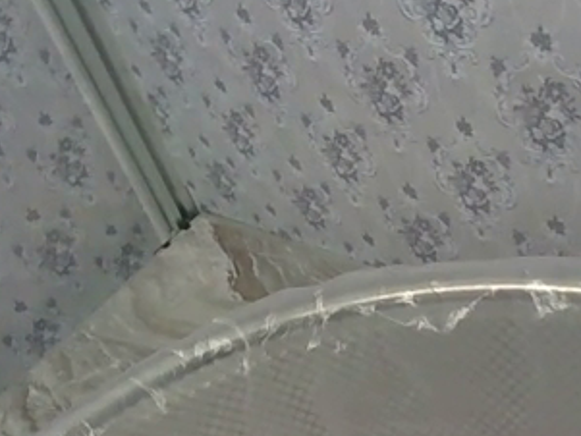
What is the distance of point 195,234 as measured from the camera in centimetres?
74.2

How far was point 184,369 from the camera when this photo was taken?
191mm

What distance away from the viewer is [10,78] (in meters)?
0.670

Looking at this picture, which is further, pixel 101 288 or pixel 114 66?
pixel 101 288

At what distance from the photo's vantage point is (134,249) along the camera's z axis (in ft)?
2.627

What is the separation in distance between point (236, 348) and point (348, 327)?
0.029 meters

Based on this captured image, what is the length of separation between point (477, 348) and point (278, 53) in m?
0.402

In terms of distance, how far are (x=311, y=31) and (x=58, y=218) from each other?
1.102ft

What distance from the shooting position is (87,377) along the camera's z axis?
626 millimetres

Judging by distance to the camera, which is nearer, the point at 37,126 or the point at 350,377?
the point at 350,377

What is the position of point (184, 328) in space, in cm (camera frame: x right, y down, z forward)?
(-8.8, 9.4, 63.5)

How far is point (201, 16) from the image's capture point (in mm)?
592

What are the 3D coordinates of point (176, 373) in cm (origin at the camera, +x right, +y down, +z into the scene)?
(-2.9, 4.0, 19.0)

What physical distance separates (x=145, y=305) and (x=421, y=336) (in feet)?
1.687

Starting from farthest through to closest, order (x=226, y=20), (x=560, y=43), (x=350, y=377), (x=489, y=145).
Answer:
(x=226, y=20)
(x=489, y=145)
(x=560, y=43)
(x=350, y=377)

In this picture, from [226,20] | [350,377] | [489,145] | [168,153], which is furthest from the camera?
[168,153]

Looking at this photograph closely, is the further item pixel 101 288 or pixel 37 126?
pixel 101 288

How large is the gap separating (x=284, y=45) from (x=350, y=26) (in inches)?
2.71

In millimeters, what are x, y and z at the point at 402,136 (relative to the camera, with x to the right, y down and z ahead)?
(78, -56, 525)

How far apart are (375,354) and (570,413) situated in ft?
0.183

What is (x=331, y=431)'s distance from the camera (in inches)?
8.25

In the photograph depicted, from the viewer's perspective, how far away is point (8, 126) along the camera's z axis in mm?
678

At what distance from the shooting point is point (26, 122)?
0.689 m
